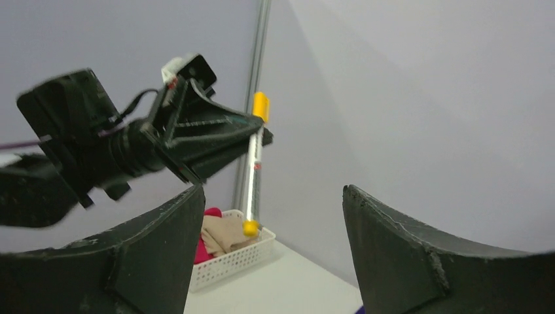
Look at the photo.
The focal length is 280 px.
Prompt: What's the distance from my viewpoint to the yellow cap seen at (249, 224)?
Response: 17.8 cm

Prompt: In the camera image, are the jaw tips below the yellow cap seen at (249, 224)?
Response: No

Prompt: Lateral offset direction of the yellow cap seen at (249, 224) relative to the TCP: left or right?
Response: Left

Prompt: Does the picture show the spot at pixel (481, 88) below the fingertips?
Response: No

